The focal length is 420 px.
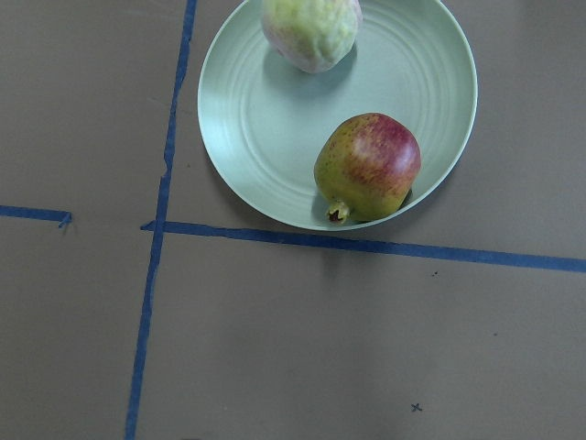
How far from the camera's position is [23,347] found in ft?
1.291

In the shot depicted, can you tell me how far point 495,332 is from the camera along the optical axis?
1.108ft

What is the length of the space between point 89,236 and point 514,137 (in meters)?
0.386

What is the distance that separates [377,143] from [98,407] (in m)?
0.331

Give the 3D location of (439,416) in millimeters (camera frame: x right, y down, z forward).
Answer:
(116, 158, 337)

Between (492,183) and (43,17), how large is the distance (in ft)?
1.517

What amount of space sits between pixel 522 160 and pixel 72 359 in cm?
43.0

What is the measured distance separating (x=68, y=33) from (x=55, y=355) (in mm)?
314

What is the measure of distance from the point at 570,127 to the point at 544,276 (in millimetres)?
124

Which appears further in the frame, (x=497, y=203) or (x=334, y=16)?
(x=497, y=203)

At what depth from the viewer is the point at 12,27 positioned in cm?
43.5

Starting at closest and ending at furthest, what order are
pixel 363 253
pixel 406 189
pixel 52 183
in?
pixel 406 189 < pixel 363 253 < pixel 52 183

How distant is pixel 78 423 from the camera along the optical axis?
37.8 centimetres

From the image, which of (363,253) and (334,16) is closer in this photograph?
(334,16)

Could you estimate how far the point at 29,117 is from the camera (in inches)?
16.50

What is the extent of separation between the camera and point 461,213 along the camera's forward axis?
1.153 ft

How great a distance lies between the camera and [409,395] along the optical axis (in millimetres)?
342

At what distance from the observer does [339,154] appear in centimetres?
29.2

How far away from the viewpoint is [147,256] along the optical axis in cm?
38.6

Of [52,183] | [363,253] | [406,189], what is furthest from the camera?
[52,183]

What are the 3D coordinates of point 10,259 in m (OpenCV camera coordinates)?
(-0.272, 0.040, 0.405)

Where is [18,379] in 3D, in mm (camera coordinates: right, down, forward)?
(-255, 149, 391)

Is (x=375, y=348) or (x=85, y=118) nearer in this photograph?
(x=375, y=348)
